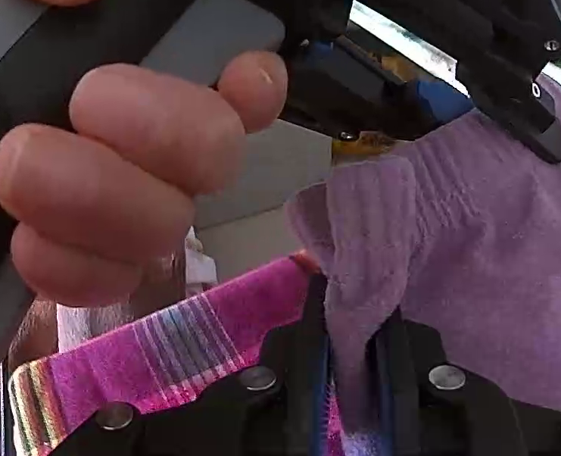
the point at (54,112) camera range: 6.9 cm.
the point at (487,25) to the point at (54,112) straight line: 10.1 cm.
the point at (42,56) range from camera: 6.6 cm.
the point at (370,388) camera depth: 9.6 cm.
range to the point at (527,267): 13.1 cm.
